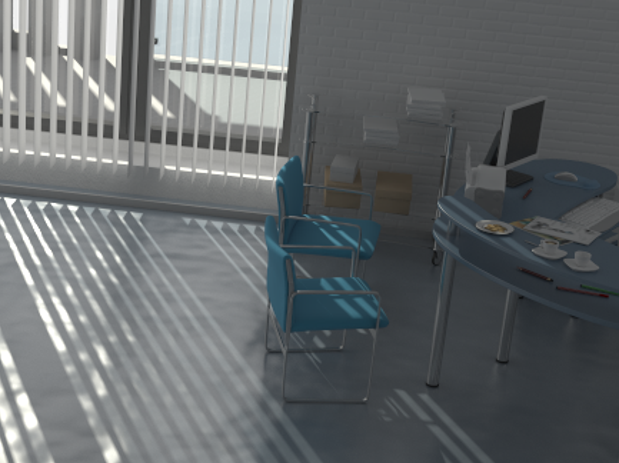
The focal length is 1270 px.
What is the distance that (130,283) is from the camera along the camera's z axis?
265 inches

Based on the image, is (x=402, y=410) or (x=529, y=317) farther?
(x=529, y=317)

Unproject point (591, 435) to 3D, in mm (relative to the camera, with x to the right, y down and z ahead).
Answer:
(1233, 895, 5670)

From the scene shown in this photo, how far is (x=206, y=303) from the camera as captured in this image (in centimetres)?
658

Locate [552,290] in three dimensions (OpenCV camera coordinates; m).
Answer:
(0.97, 0.24, 5.18)

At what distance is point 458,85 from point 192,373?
2.60 metres

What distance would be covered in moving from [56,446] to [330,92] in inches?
123

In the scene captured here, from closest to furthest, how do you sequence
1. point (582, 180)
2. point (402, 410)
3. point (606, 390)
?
point (402, 410), point (606, 390), point (582, 180)

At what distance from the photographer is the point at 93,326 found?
20.3 feet

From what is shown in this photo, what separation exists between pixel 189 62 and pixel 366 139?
1.53 meters

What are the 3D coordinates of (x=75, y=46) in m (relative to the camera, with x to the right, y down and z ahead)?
(-1.52, -1.20, 8.12)

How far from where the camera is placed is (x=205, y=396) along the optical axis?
565 centimetres

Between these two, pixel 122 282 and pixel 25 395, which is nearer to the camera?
pixel 25 395

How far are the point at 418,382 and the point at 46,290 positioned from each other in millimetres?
1999

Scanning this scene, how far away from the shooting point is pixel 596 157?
7.52 metres

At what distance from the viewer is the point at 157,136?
8.21 meters

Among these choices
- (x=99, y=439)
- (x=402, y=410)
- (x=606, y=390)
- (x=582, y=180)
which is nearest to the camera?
(x=99, y=439)

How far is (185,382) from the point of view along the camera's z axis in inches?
227

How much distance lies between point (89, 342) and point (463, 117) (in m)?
2.72

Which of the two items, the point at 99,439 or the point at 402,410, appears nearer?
the point at 99,439

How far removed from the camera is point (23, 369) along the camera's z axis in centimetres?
572

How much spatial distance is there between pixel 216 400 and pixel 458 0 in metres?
2.91

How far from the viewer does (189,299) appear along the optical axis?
260 inches
